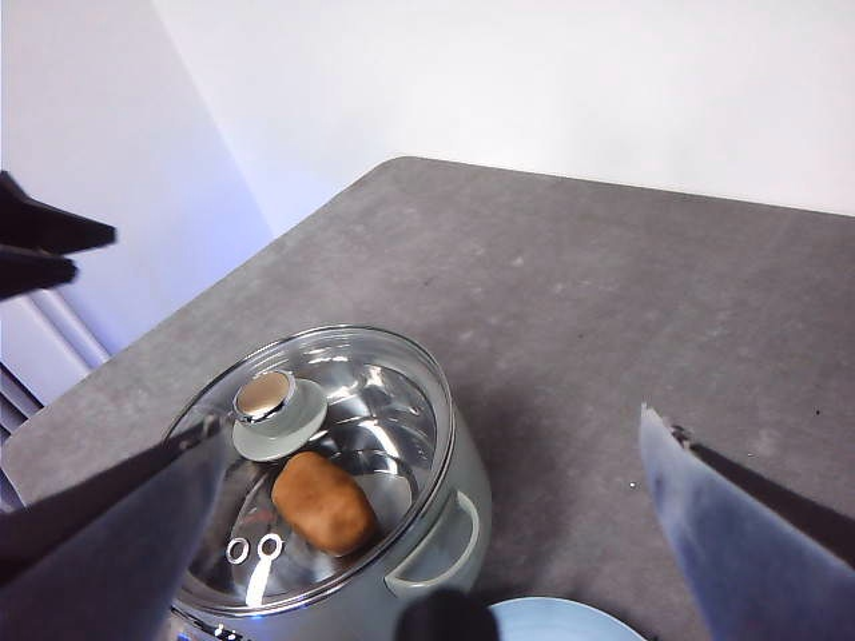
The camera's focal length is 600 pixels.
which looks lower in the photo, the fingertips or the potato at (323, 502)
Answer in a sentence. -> The potato at (323, 502) is lower in the photo.
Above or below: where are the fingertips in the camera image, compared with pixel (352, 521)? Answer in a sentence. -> In the camera image, the fingertips are above pixel (352, 521).
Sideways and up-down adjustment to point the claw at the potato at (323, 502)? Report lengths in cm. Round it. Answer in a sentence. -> The gripper is lined up with the potato at (323, 502) once it moves 8 cm left and 22 cm down.
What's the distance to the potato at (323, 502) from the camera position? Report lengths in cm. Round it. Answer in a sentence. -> Along the camera's viewing axis, the potato at (323, 502) is 45 cm out.
